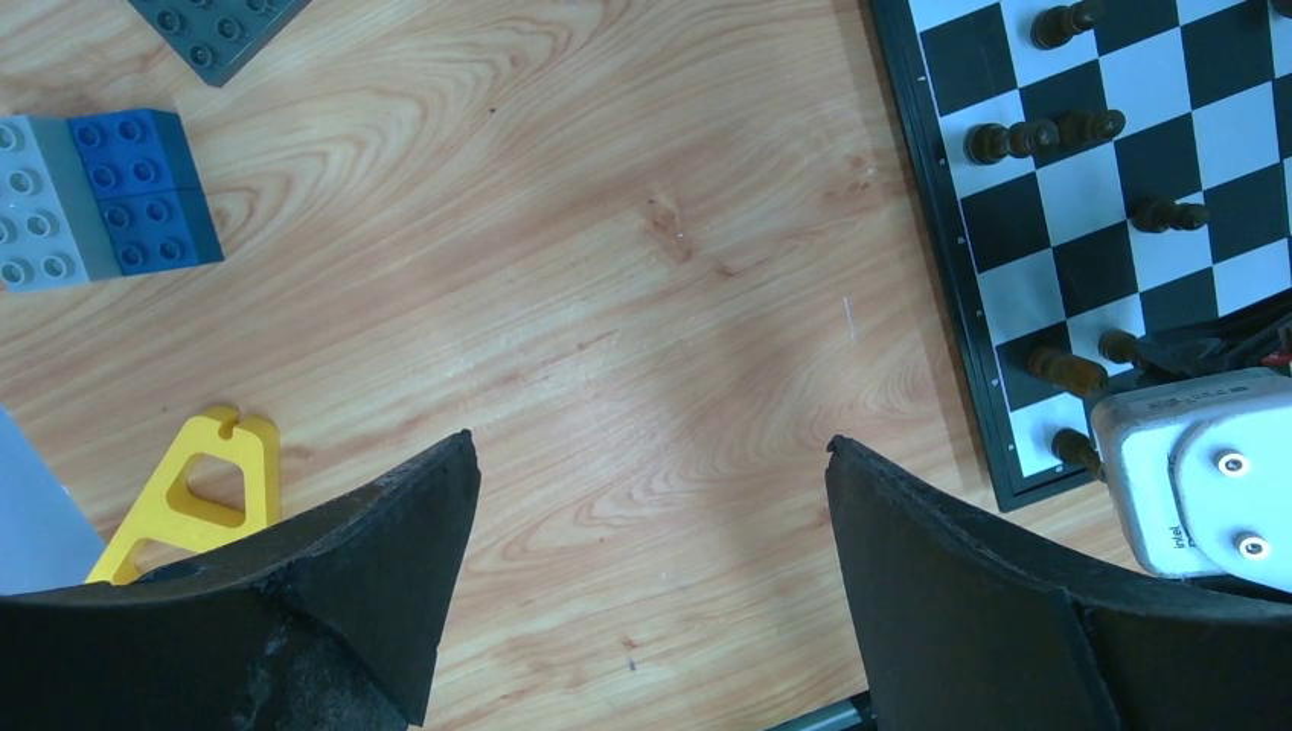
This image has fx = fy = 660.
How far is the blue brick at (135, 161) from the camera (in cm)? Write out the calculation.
Physical size ≈ 3.2 cm
Edge pixels: (129, 110), (139, 193)
Apparent size = √((139 − 129)² + (193 − 110)²) = 84 px
Distance = focal length × physical size / apparent size = 660 × 3.2 / 84 = 25.1 cm
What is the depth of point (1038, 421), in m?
0.318
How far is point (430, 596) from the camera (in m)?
0.117
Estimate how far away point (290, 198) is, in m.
0.292
